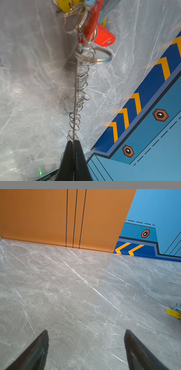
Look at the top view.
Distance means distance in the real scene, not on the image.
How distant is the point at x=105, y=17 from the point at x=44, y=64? About 98 mm.
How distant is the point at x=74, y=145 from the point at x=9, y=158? About 157 mm.
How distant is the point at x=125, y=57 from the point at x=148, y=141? About 373 mm.
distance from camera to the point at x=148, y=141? About 459 mm.
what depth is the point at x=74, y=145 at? About 84 mm.
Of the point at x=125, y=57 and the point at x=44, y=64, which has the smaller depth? The point at x=44, y=64.
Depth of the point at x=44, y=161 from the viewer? About 248 mm.
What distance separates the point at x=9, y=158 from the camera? About 154 mm.
